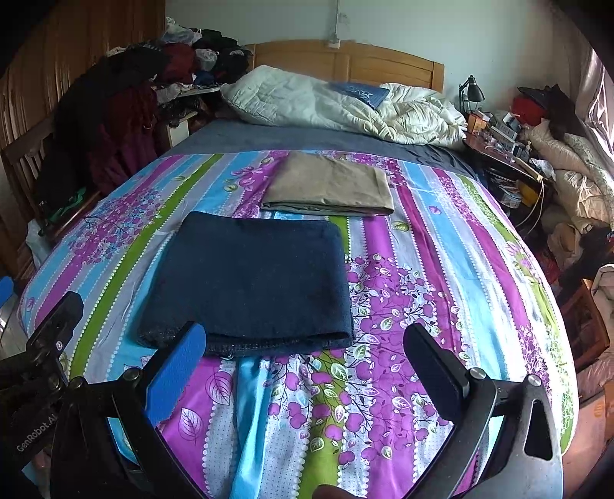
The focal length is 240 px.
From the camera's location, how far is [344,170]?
25.61 inches

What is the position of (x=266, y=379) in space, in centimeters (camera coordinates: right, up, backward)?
(-4.8, -15.7, -26.7)

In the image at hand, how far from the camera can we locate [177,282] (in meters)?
0.335

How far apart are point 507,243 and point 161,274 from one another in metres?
0.820

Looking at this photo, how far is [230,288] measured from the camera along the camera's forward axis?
12.93 inches

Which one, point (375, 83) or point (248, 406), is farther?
point (375, 83)

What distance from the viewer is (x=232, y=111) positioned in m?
1.203

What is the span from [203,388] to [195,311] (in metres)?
0.105

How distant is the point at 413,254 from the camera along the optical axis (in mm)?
453

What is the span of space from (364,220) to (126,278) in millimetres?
531

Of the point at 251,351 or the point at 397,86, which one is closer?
the point at 251,351

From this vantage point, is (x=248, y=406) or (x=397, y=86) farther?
(x=397, y=86)

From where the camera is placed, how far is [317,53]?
122.0 cm

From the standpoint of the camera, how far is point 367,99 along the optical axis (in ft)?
3.389

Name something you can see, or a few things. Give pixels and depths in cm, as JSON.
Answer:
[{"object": "striped floral bedspread", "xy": [434, 269], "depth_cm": 42.2}, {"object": "wooden headboard", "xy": [345, 61], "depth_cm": 122.3}, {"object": "lamp", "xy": [474, 92], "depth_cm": 92.5}]

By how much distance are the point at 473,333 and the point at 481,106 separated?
1.780m

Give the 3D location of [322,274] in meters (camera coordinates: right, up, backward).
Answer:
(0.026, -0.027, -0.339)

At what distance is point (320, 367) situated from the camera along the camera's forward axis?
0.286 m
